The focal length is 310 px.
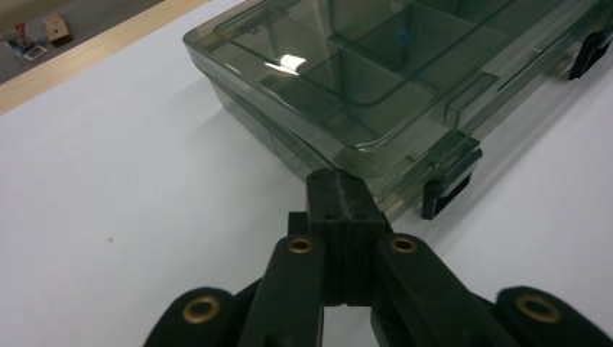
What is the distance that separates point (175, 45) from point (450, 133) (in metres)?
0.223

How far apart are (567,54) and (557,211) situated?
0.095 metres

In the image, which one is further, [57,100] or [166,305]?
[57,100]

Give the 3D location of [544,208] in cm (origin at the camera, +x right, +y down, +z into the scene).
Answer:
(10.0, 1.5, 13.0)

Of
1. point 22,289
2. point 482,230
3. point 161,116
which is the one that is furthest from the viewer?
point 161,116

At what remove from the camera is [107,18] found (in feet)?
5.832

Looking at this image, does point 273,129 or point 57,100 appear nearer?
point 273,129

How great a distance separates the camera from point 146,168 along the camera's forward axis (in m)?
0.179

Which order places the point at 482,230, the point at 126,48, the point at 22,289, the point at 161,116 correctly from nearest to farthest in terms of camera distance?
the point at 482,230 < the point at 22,289 < the point at 161,116 < the point at 126,48

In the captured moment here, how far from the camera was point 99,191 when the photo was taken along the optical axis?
0.175 metres

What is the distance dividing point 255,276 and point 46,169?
0.514ft

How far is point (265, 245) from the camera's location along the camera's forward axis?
0.141 m

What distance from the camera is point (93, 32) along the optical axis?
171.0 cm

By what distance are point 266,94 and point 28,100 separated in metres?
0.278

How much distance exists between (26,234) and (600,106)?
30.2cm

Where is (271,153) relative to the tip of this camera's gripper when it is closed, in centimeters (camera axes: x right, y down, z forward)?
(-2.9, -1.7, 5.7)

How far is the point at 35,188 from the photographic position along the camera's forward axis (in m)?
0.185

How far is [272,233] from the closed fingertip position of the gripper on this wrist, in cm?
4.6

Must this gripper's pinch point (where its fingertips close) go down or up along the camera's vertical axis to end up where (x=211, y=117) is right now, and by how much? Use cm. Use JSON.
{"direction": "up", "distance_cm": 4.1}

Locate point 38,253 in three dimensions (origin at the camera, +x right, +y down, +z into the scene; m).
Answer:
(-0.137, 0.041, 0.159)

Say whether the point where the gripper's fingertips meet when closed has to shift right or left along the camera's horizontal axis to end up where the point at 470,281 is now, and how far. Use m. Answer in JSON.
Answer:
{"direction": "right", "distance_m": 0.053}

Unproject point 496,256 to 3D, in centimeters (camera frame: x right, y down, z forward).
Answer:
(7.6, 3.3, 12.3)

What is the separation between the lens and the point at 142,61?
0.240 m

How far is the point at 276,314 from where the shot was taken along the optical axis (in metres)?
0.052

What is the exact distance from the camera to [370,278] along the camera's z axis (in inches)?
2.98

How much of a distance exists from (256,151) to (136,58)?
0.149m

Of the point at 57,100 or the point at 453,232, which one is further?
the point at 57,100
